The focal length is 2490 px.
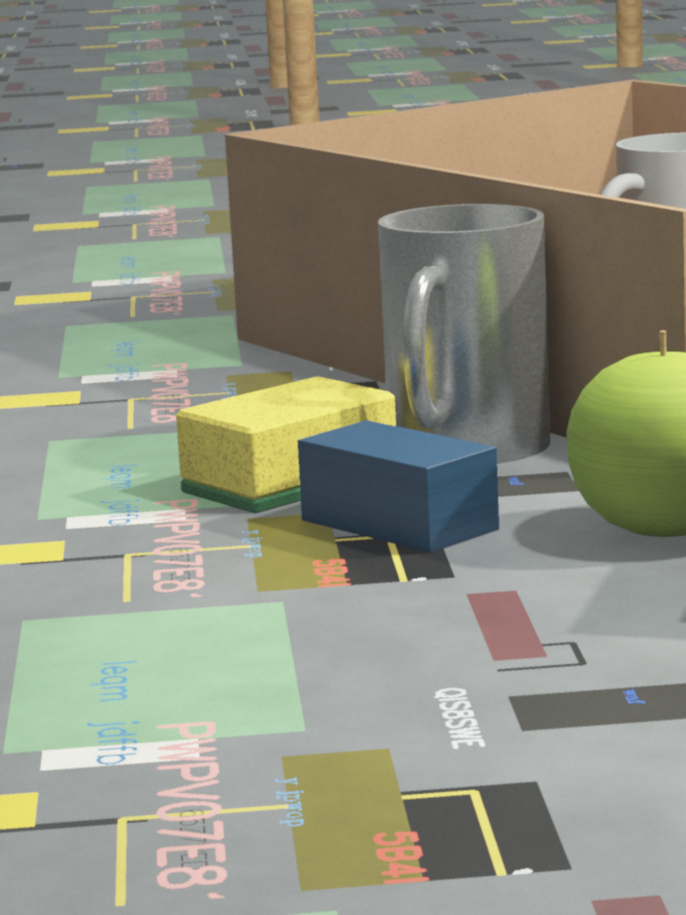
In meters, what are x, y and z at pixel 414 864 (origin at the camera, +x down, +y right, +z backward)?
(0.120, 0.021, -0.735)

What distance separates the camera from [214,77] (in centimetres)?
281.6

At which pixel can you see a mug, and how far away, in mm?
(467, 324), 1142 mm

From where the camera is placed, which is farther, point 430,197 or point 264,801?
point 430,197

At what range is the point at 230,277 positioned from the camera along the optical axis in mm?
1643

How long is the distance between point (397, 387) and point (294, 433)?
3.22 inches

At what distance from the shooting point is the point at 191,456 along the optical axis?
3.699 ft

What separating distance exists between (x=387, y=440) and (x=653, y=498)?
0.13 metres

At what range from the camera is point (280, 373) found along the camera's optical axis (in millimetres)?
1363

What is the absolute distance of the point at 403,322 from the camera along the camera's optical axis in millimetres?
1156

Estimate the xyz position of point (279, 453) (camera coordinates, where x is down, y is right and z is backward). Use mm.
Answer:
(-2, -28, -1103)

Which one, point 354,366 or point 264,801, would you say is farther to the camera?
point 354,366

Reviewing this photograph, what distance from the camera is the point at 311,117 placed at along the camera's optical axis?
231.4 centimetres

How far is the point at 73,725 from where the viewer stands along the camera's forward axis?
2.821 feet

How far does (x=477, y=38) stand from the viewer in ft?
10.13

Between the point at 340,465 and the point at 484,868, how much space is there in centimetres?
35.3

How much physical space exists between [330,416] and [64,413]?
22.9cm

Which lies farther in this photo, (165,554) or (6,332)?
(6,332)
